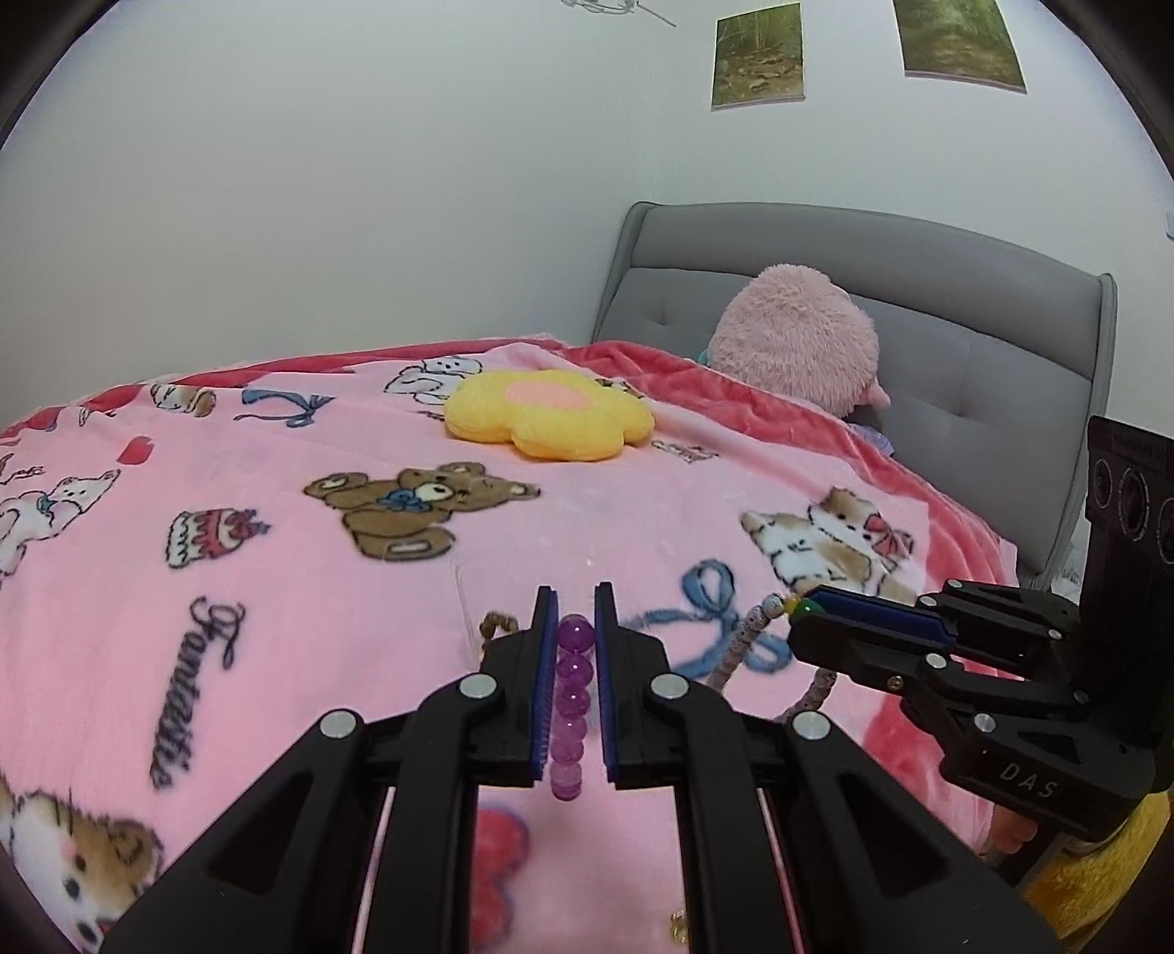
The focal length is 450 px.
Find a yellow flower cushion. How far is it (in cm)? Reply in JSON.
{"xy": [556, 415], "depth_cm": 59.1}
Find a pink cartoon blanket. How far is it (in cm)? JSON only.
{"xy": [230, 558], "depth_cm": 28.8}
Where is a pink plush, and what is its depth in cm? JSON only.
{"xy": [792, 336], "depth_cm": 83.5}
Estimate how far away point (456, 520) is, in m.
0.410
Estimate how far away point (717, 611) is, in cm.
34.8
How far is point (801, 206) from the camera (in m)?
0.969
